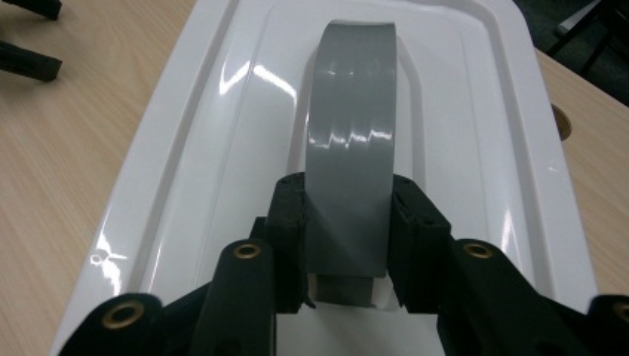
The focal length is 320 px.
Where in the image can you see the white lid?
(462, 149)

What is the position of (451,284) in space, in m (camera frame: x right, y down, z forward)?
(0.030, 0.023, 0.071)

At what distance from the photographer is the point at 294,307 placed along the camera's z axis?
0.079m

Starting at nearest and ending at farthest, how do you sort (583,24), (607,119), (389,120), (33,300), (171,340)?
(171,340)
(389,120)
(33,300)
(607,119)
(583,24)

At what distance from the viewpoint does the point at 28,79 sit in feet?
0.955

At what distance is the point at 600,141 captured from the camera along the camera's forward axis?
0.309 meters

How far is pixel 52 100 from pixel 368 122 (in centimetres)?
31.6

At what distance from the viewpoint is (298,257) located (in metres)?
0.076

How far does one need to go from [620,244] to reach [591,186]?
0.171 feet

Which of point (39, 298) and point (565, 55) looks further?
point (565, 55)

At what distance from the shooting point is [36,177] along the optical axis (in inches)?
9.90

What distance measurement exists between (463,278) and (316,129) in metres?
0.056

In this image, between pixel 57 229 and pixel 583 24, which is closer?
pixel 57 229

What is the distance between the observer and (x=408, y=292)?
80 mm

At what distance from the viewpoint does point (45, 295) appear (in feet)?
0.707

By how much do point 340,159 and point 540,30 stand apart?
1.729 meters

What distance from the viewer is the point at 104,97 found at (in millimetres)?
289

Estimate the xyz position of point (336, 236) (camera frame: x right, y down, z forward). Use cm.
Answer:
(0.7, 1.8, 9.6)
